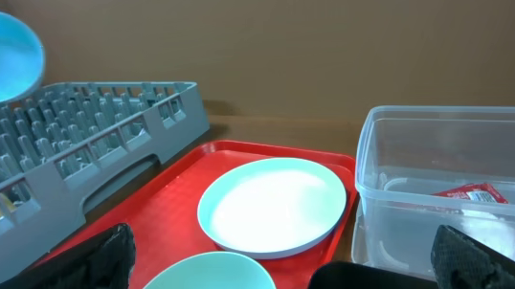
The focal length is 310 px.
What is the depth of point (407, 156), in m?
0.408
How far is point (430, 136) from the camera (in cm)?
38.5
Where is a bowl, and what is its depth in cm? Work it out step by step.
Position in the image: (214, 275)
Opposite edges: (158, 275), (269, 275)
Span in the image = 269 − 158 = 111 px
Physical span ≈ 9.6 cm
Depth = focal length × physical span / span in the image = 310 × 9.6 / 111 = 26.8 cm
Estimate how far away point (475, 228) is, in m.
0.229
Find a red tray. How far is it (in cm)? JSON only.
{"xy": [157, 211], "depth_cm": 42.1}
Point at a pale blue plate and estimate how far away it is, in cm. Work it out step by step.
Position in the image: (270, 211)
Opposite edges: (199, 223), (345, 194)
Span in the image = √((345 − 199)² + (223 − 194)²) = 149 px
Physical span ≈ 17.9 cm
Depth = focal length × physical span / span in the image = 310 × 17.9 / 149 = 37.2 cm
